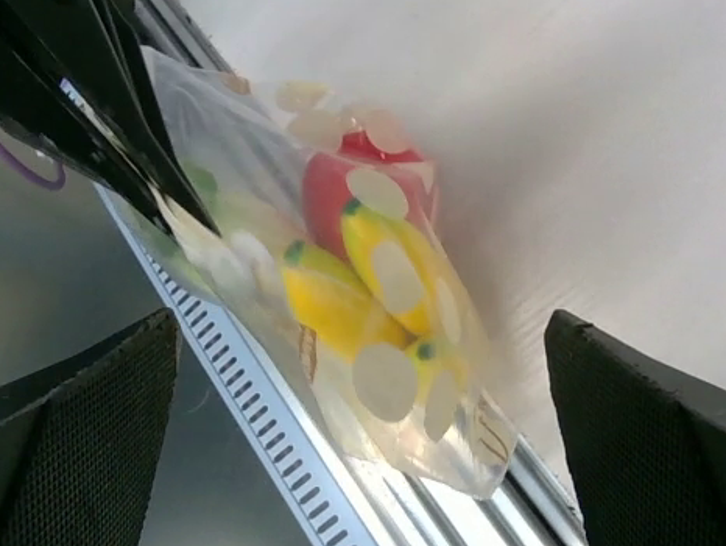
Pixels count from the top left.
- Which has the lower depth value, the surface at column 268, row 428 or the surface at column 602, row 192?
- the surface at column 602, row 192
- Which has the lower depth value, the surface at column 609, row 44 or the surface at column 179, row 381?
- the surface at column 609, row 44
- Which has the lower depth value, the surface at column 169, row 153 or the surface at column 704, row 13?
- the surface at column 169, row 153
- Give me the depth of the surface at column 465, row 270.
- approximately 39.6 cm
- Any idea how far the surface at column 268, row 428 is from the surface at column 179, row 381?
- approximately 8.5 cm
